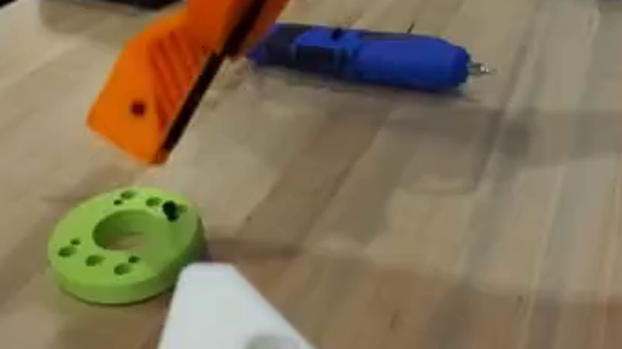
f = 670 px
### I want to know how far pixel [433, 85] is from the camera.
55.9 centimeters

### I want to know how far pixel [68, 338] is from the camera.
36.8 centimeters

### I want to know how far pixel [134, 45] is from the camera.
31.1 centimeters

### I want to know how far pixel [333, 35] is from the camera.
58.3 centimeters

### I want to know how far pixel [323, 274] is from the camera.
40.1 centimeters

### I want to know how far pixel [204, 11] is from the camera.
28.3 centimeters

